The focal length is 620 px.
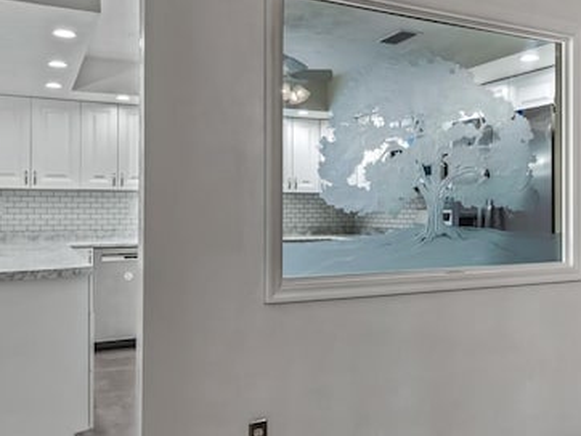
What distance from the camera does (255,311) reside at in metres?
2.35

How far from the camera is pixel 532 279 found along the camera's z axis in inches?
114

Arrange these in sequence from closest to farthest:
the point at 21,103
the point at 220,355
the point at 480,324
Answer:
the point at 220,355, the point at 480,324, the point at 21,103

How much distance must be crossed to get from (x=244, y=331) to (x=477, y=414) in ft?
3.94

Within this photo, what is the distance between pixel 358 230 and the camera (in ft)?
8.48

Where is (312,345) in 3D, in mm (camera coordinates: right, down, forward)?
(89, 500, 2441)

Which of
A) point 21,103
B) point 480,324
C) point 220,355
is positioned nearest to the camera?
point 220,355

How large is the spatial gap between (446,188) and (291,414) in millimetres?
1192

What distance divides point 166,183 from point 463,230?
1.38m

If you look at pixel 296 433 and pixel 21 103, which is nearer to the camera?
pixel 296 433

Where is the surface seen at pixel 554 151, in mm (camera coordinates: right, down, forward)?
(1332, -336, 3027)

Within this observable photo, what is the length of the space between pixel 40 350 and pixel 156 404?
4.01ft

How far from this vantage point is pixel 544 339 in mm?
2942

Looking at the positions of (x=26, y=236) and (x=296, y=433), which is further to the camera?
(x=26, y=236)

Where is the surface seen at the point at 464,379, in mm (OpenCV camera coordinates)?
(782, 721, 2736)

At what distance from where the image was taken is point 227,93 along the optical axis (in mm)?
2271

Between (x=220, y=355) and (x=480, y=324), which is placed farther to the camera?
(x=480, y=324)

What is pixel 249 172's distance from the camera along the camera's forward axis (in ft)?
7.59

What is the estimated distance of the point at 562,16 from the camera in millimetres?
2971

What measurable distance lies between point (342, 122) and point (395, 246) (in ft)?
1.90

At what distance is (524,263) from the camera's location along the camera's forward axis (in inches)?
116

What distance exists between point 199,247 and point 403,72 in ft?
3.84

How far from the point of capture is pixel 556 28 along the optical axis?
2944 millimetres
